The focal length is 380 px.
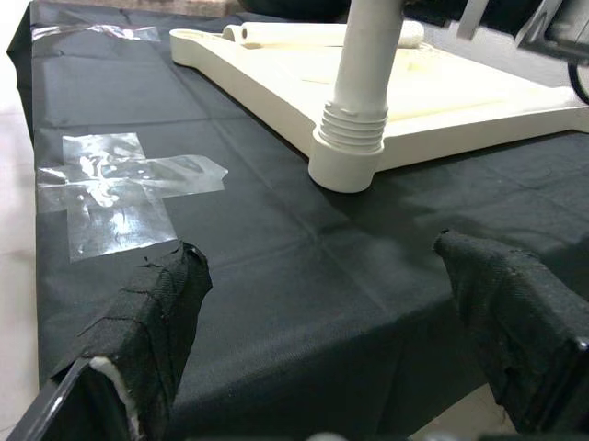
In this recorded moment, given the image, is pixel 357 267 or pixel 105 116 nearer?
pixel 357 267

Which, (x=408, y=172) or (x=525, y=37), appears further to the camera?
(x=408, y=172)

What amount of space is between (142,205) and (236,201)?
5.8 cm

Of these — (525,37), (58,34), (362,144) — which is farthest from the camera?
(58,34)

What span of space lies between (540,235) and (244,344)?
22.5 cm

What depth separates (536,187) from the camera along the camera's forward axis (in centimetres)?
32.4

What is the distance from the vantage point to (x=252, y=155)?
11.71 inches

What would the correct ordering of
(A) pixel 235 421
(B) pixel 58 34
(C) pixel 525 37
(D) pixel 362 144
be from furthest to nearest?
(B) pixel 58 34, (D) pixel 362 144, (C) pixel 525 37, (A) pixel 235 421

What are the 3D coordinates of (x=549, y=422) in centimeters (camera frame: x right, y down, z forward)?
(4.4, 3.5, 6.3)

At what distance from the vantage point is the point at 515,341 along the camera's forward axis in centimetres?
7.0

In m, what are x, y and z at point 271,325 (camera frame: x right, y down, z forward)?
(-0.011, 0.050, 0.170)

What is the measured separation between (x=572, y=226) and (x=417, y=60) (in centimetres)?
38.5

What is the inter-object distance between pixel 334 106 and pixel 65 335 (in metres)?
0.198

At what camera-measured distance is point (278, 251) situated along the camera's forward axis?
21.1 centimetres

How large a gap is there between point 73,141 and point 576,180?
0.439m

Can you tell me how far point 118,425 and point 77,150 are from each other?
9.99 inches

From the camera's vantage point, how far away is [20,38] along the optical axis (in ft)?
2.004

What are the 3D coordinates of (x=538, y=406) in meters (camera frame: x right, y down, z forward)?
(0.043, 0.033, 0.064)

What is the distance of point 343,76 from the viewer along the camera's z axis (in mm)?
238

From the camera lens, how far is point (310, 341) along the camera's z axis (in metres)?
0.167

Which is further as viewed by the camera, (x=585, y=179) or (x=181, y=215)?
(x=585, y=179)

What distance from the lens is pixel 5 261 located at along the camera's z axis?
94.0 cm

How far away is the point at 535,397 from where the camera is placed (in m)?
0.065
